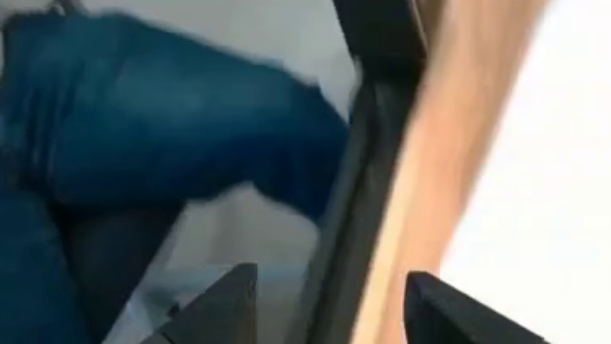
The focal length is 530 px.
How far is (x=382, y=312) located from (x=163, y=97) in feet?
1.559

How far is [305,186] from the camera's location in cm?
58.1

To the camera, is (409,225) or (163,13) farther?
(163,13)

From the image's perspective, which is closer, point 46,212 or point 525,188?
point 525,188

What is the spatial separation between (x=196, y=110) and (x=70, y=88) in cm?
15.0

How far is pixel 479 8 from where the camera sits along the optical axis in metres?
0.209

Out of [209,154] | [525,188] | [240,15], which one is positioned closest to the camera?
[525,188]

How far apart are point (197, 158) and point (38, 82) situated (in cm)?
20.7

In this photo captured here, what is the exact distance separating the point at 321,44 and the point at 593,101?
137.2cm

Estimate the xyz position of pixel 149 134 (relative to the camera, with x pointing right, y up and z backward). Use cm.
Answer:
(-17.2, 4.1, -57.5)

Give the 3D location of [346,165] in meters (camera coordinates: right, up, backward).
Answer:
(0.014, 0.002, -0.188)

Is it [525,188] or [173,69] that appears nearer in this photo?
[525,188]

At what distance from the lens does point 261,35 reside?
63.37 inches

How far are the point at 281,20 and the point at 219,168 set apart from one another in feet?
3.727

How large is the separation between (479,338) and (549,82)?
0.130 meters

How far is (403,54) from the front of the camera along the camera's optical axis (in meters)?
0.187

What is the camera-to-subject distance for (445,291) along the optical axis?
0.094 meters

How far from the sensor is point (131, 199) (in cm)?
62.4

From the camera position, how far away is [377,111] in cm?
19.4

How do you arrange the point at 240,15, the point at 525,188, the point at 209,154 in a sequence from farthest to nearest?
the point at 240,15, the point at 209,154, the point at 525,188

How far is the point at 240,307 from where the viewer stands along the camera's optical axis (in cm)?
8.3

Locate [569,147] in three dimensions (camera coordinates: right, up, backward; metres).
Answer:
(0.080, 0.007, -0.164)

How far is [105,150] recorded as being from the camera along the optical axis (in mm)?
586
